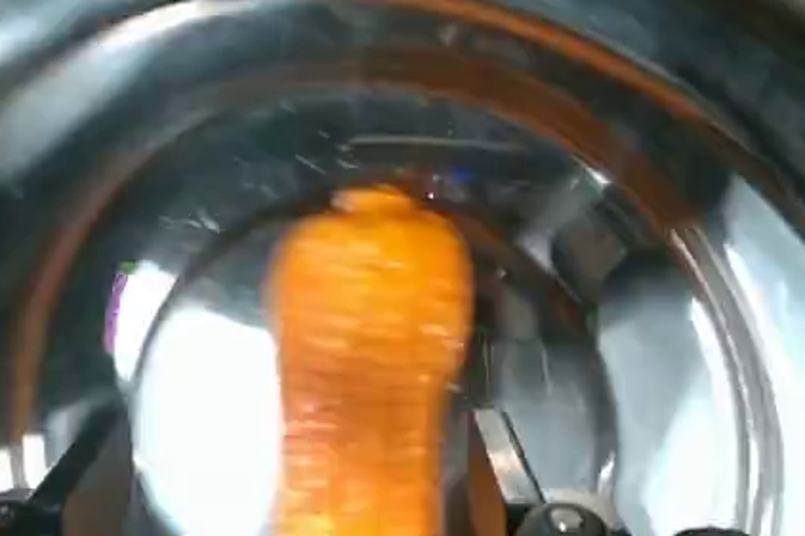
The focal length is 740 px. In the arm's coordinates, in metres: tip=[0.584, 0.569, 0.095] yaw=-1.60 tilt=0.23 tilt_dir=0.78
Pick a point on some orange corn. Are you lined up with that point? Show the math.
Orange corn: at (371, 361)
Going straight down, the gripper lands at: (315, 413)
Error right in the image: about 0.013 m
Error up in the image: about 0.012 m
Image right, in the arm's axes = (cos(yaw), sin(yaw)) = (cos(-1.60), sin(-1.60)) = (-0.029, -1.000)
Image up, in the arm's axes = (-sin(yaw), cos(yaw)) = (1.000, -0.029)
Move = error right * image right + error up * image up = 0.013 * (-0.029, -1.000) + 0.012 * (1.000, -0.029) = (0.012, -0.013) m
Target = tip + move = (0.584, 0.569) + (0.012, -0.013) = (0.596, 0.556) m
Length of the move = sqrt(0.012^2 + (-0.013)^2) = 0.018 m
Lined up (within 0.02 m)? 0.018 < 0.02, so yes
